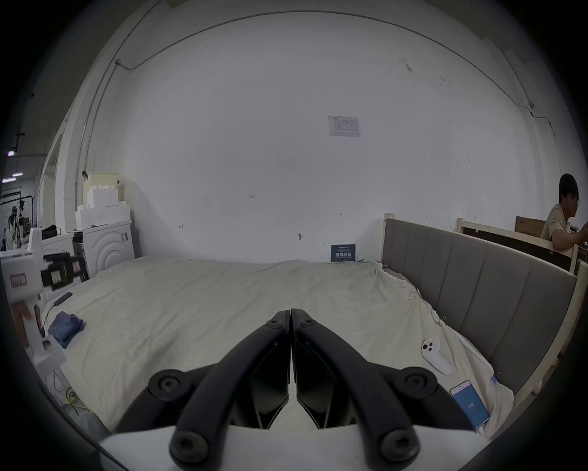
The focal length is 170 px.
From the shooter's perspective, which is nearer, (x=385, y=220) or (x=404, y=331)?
(x=404, y=331)

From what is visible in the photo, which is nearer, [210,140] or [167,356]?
[167,356]

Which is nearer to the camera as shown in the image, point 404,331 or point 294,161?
point 404,331

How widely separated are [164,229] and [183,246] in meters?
0.26

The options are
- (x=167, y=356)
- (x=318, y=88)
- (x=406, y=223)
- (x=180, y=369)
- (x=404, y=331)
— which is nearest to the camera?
(x=180, y=369)

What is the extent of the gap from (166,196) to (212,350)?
1.36 metres

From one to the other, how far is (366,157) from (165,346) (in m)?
1.45

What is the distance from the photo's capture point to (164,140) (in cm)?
112.6

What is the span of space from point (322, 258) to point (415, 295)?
0.72 meters

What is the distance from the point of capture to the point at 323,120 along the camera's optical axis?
3.443 ft

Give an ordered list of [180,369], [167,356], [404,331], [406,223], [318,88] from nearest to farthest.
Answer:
[180,369] → [167,356] → [404,331] → [406,223] → [318,88]

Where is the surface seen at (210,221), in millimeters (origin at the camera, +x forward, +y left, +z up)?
(1227, 640, 112)

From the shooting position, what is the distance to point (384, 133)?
1032mm

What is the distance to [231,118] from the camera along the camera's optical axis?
1.08 metres

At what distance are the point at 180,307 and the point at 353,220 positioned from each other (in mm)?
1131

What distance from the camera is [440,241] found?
0.50 meters

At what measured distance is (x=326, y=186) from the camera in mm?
1137

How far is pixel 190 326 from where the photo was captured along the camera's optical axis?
0.48 meters

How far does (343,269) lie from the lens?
987 millimetres

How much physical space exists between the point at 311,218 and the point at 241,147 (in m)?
0.72

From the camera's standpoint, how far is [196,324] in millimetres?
493

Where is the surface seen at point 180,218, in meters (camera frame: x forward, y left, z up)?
(1.240, 0.937, 0.147)

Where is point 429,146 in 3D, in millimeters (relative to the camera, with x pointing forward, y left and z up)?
(1008, -1102, 730)
